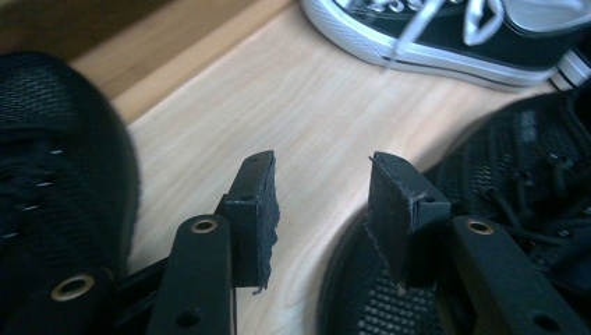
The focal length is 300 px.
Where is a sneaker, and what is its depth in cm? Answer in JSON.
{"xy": [495, 43], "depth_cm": 26.0}
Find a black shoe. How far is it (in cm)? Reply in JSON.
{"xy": [512, 177], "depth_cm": 18.2}
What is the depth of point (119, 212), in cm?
17.4
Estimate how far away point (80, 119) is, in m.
0.18
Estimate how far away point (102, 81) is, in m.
0.25
